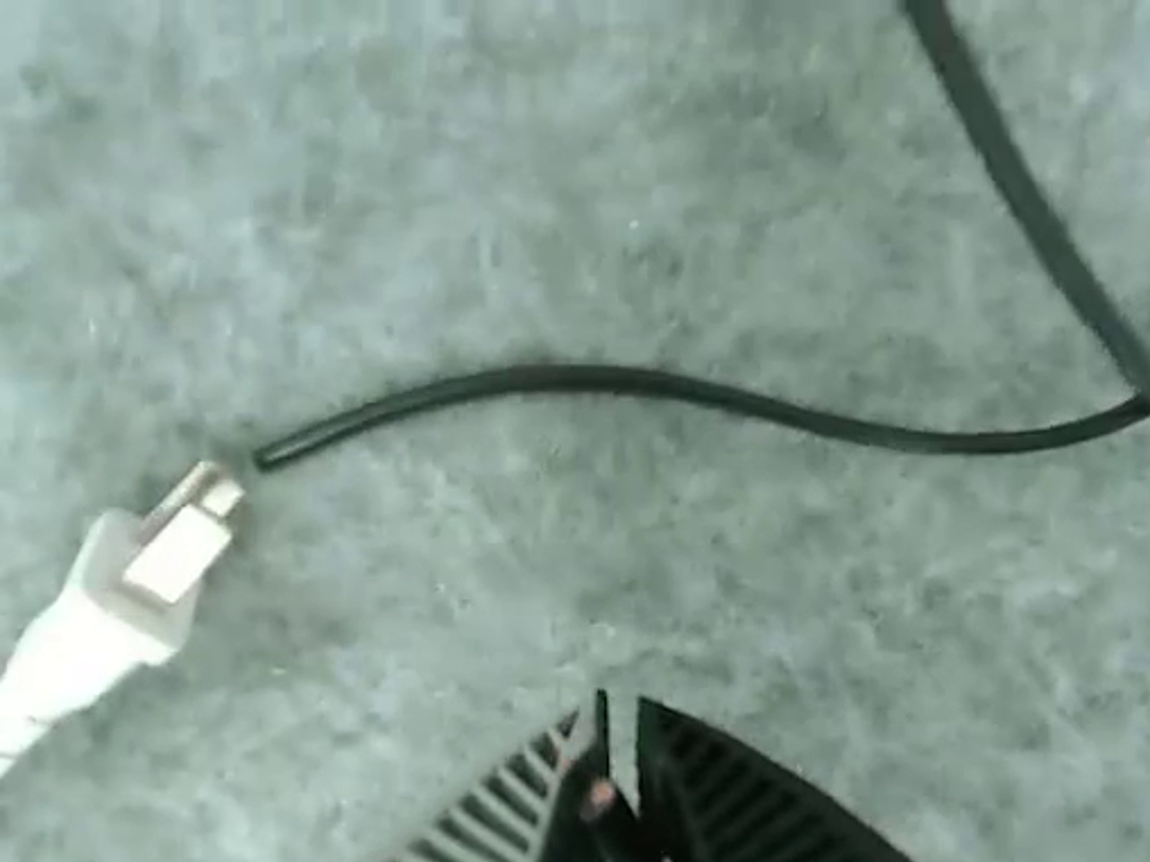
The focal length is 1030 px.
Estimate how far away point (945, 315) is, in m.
0.119
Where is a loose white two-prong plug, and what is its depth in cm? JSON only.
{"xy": [114, 607], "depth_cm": 11.8}
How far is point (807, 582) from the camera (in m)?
0.128
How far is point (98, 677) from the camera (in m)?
0.118
